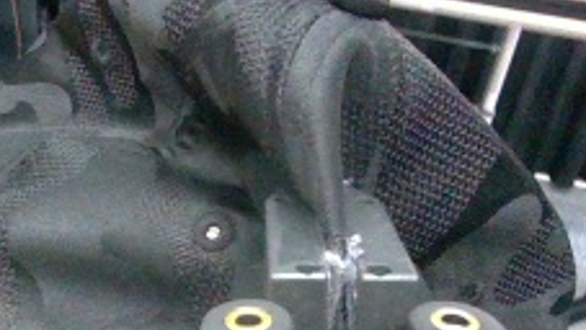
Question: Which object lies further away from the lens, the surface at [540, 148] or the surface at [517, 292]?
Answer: The surface at [540, 148]

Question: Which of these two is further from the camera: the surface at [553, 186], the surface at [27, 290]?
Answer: The surface at [553, 186]

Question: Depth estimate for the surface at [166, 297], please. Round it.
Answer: About 12 cm

